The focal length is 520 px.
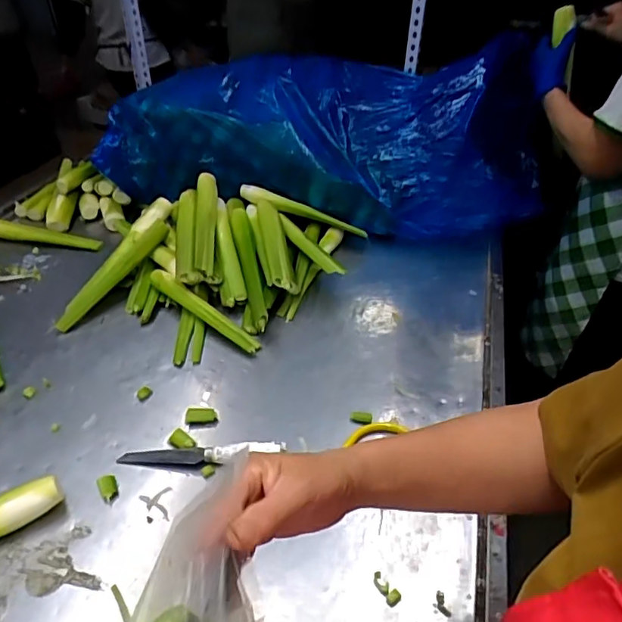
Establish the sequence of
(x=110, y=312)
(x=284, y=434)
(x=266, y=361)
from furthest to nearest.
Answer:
(x=110, y=312), (x=266, y=361), (x=284, y=434)

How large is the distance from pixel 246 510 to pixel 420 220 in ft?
2.44

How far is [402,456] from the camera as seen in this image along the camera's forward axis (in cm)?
38.9

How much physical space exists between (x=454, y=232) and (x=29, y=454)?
30.59 inches

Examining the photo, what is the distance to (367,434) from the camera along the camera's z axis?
67.5 cm

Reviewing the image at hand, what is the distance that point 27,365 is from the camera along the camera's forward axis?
79.0cm

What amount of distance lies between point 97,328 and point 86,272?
0.19 metres

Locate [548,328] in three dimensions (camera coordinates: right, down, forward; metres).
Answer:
(0.495, 0.037, 1.072)

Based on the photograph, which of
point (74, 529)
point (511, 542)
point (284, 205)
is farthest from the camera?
point (284, 205)

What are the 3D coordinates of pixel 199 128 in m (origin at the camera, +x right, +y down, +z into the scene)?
(-0.216, -0.353, 0.998)

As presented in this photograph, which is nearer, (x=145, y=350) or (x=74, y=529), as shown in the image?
(x=74, y=529)

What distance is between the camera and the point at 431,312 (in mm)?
862

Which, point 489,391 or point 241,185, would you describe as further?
point 241,185

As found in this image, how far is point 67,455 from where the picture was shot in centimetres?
66.4

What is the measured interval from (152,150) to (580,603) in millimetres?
1038

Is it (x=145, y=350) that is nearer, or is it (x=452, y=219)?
(x=145, y=350)

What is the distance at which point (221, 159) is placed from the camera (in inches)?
40.04

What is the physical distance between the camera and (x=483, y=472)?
1.264ft

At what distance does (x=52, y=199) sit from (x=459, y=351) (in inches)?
34.32

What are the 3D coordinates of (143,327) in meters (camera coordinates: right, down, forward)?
(-0.280, 0.027, 0.863)

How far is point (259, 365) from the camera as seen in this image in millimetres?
782

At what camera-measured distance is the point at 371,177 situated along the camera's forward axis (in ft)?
3.16

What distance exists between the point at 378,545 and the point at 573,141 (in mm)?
698
